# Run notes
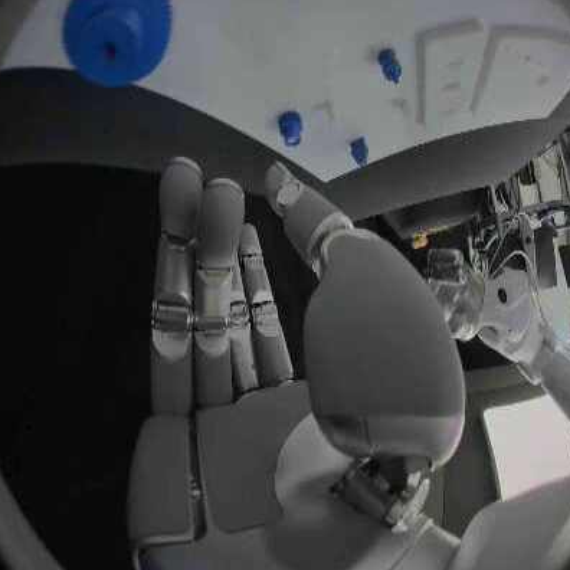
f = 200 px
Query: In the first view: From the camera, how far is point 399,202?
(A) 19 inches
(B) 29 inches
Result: A
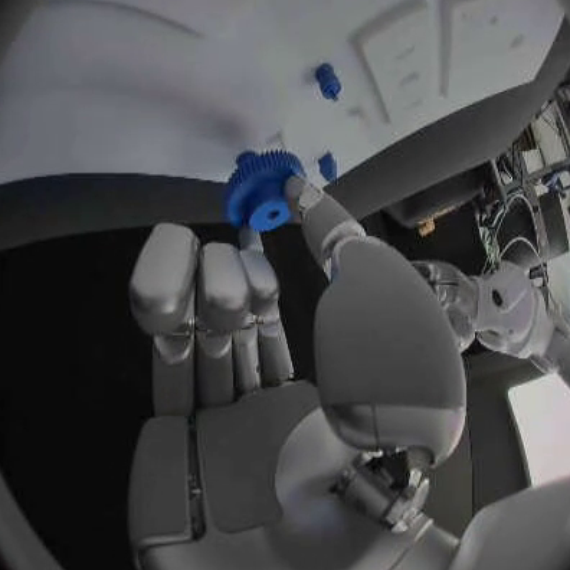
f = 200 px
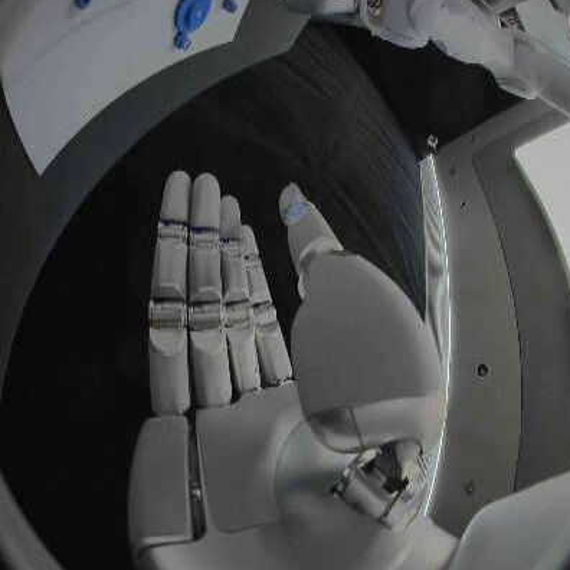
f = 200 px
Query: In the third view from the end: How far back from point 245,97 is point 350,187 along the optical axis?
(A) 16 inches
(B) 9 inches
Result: B
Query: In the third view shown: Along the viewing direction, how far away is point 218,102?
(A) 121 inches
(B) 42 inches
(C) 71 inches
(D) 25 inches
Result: D
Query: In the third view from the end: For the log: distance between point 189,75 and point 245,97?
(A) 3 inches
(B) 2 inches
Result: B
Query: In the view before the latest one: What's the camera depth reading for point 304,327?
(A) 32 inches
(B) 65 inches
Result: A
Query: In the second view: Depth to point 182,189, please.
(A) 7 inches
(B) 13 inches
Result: A
